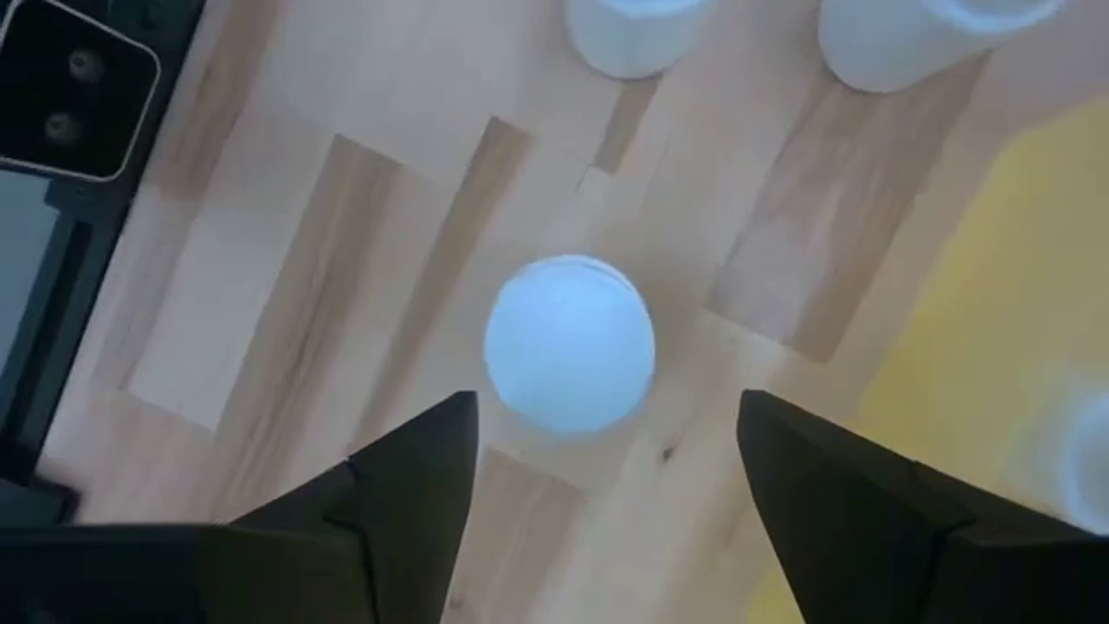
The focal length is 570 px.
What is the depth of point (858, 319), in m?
0.183
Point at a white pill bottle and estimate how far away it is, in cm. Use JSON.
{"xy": [567, 340], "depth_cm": 11.7}
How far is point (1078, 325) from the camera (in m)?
0.181
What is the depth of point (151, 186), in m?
0.184
